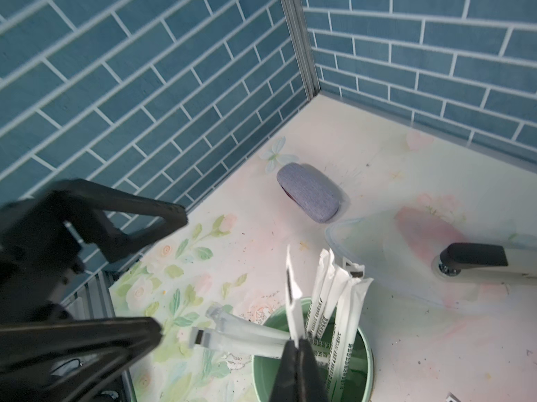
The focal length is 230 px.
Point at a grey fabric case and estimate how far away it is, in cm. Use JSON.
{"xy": [313, 195], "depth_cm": 44.2}
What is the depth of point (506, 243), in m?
0.34
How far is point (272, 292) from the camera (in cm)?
41.2
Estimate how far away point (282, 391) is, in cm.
6.8
